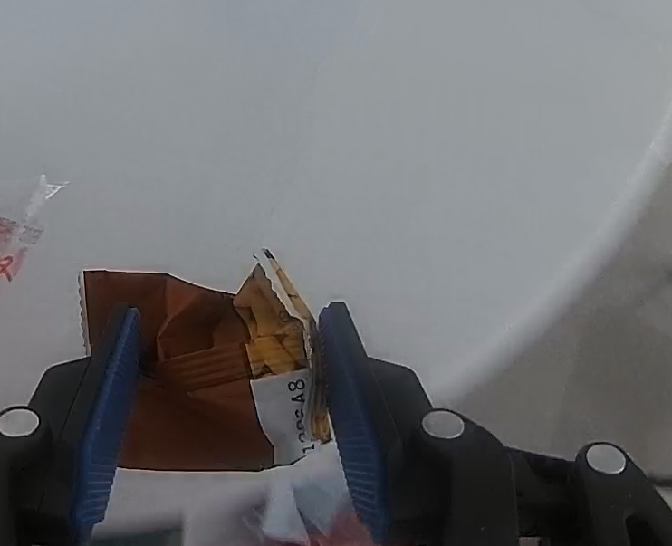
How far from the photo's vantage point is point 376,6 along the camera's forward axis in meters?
0.28

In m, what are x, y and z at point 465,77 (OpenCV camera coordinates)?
(0.068, -0.095, 0.263)

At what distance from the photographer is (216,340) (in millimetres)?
117

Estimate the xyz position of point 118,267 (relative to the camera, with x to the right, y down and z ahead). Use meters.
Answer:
(-0.099, -0.001, 0.242)

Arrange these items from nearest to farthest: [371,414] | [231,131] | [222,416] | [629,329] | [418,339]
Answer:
[371,414], [222,416], [418,339], [231,131], [629,329]

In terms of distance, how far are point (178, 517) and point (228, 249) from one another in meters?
0.12

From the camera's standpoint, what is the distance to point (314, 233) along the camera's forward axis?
0.802 feet

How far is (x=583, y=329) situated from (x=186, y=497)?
3.050 feet

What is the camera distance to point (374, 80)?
10.37 inches

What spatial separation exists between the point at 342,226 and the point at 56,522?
0.636ft

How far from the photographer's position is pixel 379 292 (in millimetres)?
237

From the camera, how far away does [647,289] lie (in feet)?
3.26

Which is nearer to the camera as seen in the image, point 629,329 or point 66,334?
point 66,334

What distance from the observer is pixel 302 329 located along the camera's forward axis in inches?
4.60

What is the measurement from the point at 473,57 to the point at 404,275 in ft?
0.39

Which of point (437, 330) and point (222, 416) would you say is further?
point (437, 330)

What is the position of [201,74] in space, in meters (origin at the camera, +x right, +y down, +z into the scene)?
(-0.068, -0.102, 0.268)

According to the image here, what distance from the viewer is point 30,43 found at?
0.913 feet

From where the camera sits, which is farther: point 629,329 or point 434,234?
point 629,329

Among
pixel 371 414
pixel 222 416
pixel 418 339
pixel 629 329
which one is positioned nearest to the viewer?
pixel 371 414

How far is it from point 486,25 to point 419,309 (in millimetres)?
155

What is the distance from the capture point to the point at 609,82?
26.0 cm

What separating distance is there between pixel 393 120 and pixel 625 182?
0.12m
